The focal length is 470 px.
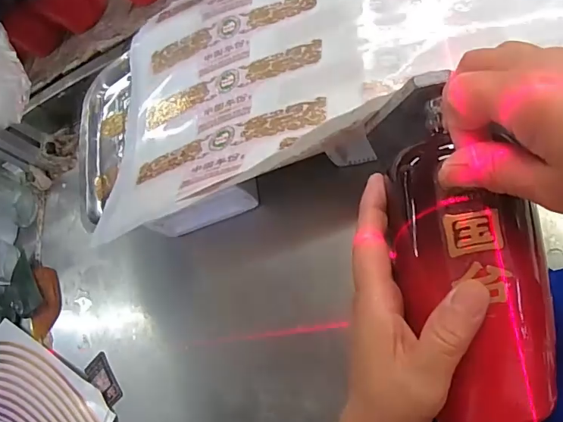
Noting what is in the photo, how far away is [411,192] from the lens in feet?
0.805

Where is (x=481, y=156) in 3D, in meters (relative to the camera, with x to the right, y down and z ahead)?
(0.086, -0.024, 0.189)

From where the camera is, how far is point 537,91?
0.150 m

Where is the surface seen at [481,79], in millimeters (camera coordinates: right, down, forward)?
(79, -55, 173)

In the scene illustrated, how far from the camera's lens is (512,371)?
0.209m

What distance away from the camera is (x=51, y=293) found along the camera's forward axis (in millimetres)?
517

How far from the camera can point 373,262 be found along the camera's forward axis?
241 mm

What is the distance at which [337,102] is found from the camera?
34.9 cm

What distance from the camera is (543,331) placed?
0.219m

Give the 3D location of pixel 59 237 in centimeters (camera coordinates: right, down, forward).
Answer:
(-28.9, 3.1, 54.7)

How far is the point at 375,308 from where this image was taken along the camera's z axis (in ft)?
0.752

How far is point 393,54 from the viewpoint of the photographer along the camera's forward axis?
0.350 metres
